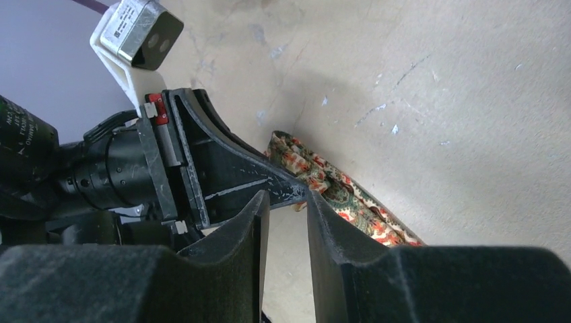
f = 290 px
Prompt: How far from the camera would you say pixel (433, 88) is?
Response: 20.3 cm

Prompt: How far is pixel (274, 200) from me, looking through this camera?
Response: 22.7 cm

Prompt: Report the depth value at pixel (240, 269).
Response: 7.0 cm

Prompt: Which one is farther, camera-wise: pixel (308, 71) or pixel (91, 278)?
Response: Pixel (308, 71)

